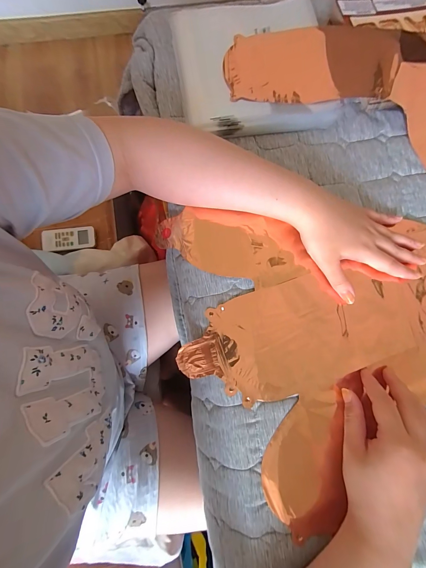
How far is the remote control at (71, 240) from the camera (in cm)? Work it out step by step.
Edge pixels: (41, 241), (95, 236)
Physical span across the view ≈ 13.8 cm
Span in pixels = sqrt((95 - 41)^2 + (241 - 236)^2) = 54 px
Focal length ≈ 270 px
Distance = focal length * physical span / span in pixels = 270 * 13.8 / 54 = 69.0 cm
